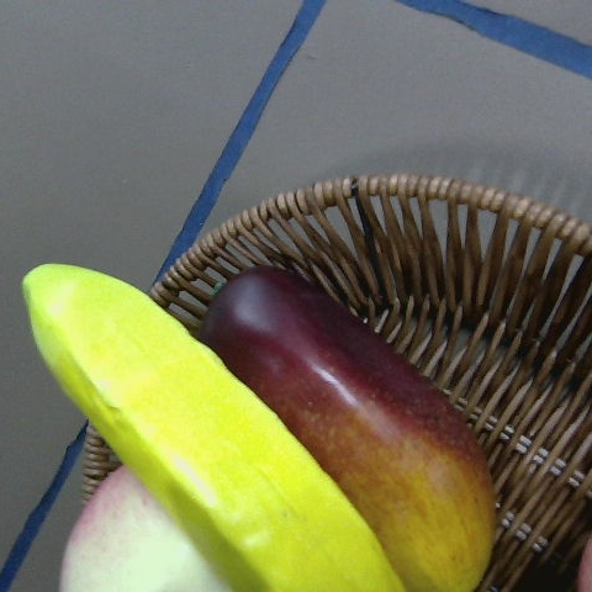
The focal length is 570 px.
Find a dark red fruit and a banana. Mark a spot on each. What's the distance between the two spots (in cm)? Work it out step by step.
Dark red fruit: at (363, 408), depth ≈ 15.9 cm
Banana: at (215, 458), depth ≈ 13.6 cm
Difference across the image ≈ 3.9 cm
Depth difference = 15.9 − 13.6 = 2.3 cm
Straight-line distance = √(difference across the image² + depth difference²) = √(3.9² + 2.3²) = 4.5 cm
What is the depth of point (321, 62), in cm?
23.7
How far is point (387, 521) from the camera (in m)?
0.153
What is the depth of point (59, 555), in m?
0.286
